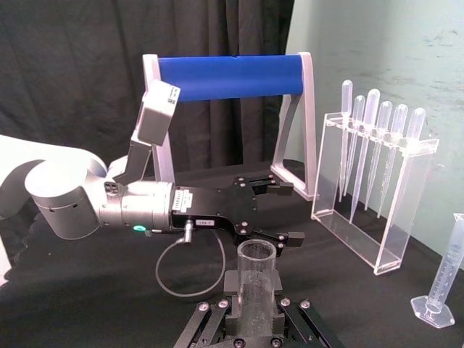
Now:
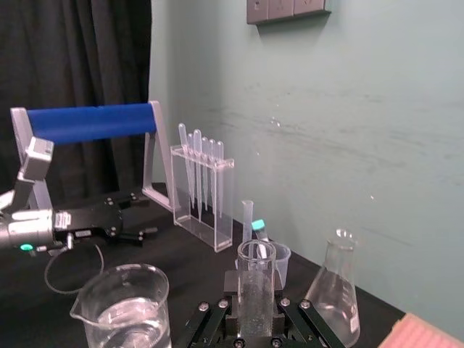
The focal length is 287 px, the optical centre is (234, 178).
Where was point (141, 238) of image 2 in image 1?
[281, 244]
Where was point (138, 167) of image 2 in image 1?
[266, 139]
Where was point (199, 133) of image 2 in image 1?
[377, 94]
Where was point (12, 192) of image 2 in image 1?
[126, 157]
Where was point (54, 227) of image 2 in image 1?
[172, 209]
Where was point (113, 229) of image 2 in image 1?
[244, 225]
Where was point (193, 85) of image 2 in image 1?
[342, 42]
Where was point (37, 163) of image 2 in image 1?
[154, 117]
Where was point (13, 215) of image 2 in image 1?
[128, 186]
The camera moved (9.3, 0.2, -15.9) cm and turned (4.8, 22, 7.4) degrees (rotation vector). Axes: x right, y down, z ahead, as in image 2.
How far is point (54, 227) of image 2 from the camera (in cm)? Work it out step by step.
Same point in image 1: (172, 209)
Lens distortion: small
Without the rotation = (172, 209) rotated by (-4.8, -22, -7.4) degrees = (45, 259)
Parallax in y = 259 - 227 = 32 px
Pixels from centre = 259 - 178 = 81 px
Depth = (focal length · move down - pixels from centre · move ahead) / parallax = (287 · 0.2 - 81 · (-15.9)) / 32 = (57.4 - (-1287.9)) / 32 = 1345.3 / 32 = 42.0 cm
